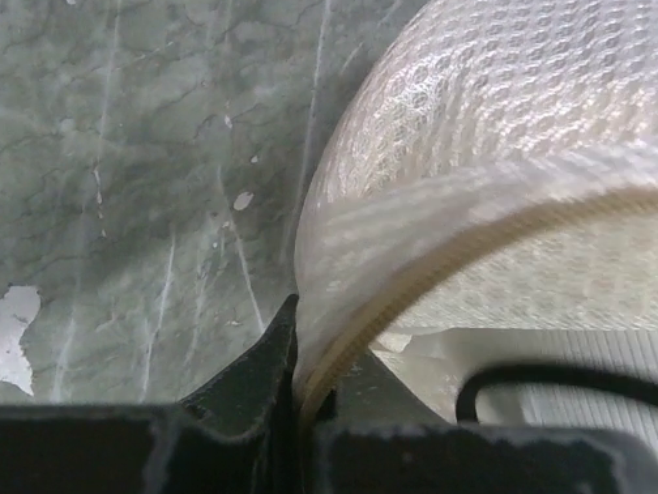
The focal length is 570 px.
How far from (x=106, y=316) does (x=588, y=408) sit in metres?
0.149

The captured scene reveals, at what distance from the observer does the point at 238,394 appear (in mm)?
84

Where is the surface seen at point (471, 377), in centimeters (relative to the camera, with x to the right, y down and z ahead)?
(4.4, 4.0, 17.4)

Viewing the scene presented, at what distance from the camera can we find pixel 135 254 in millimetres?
179

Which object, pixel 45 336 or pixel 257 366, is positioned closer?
pixel 257 366

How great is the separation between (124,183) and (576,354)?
5.64 inches

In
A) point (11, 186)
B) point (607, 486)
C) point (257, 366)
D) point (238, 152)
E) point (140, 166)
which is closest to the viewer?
point (607, 486)

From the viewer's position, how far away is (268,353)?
0.102m

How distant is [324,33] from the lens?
0.209 m

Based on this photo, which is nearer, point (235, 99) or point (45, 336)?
point (45, 336)

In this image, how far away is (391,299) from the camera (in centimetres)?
9.1

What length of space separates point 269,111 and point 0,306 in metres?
0.104

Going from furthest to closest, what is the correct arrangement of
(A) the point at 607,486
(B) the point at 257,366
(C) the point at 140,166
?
(C) the point at 140,166 > (B) the point at 257,366 > (A) the point at 607,486

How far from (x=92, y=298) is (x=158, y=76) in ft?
0.229

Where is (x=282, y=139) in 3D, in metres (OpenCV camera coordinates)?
(-0.017, -0.040, 0.208)

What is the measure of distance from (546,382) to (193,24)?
0.501 feet

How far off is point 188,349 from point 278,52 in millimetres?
109

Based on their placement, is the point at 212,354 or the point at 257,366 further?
the point at 212,354

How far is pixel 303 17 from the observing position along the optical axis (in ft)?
0.656

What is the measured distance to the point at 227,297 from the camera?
209 mm

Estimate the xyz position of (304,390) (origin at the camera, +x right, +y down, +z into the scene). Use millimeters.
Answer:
(-4, 22, 87)

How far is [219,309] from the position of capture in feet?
0.684

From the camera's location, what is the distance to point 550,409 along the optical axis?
169 mm
